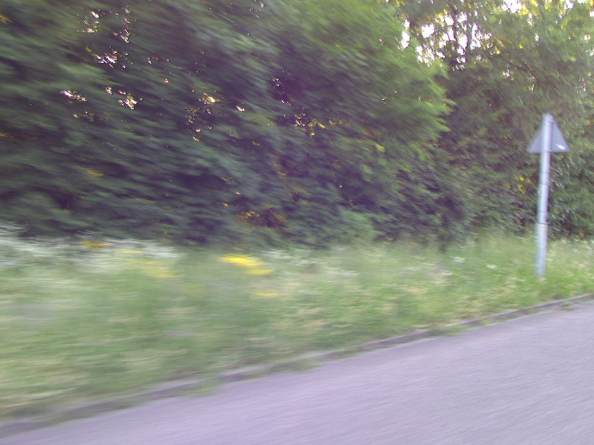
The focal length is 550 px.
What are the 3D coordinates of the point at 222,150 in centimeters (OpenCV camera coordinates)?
(-150, -141, 1107)

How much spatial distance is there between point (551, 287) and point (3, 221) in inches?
385

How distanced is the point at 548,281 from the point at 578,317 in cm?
190

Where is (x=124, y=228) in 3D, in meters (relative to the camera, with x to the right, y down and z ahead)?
(-3.22, 0.10, 10.17)

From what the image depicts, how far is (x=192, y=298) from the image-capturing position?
19.2 feet

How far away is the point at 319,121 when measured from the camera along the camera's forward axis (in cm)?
1310

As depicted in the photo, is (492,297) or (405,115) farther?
(405,115)

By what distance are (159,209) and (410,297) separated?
5.38 metres

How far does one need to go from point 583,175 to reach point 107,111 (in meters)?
22.6

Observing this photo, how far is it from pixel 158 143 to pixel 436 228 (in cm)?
907

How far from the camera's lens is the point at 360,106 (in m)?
15.0

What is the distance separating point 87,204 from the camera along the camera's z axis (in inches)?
378

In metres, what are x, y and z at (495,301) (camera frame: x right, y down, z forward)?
(3.15, 1.21, 8.98)

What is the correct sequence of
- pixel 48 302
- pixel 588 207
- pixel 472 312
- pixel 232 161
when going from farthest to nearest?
pixel 588 207
pixel 232 161
pixel 472 312
pixel 48 302

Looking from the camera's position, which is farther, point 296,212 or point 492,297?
point 296,212

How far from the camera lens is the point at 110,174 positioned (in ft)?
33.5

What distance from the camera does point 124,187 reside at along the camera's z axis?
10230 millimetres

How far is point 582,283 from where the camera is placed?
35.9ft

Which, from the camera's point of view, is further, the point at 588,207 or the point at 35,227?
the point at 588,207

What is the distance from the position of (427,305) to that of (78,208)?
20.6 ft

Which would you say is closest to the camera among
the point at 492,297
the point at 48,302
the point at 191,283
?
the point at 48,302

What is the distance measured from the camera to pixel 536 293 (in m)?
9.56

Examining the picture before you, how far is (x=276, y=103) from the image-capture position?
40.8ft
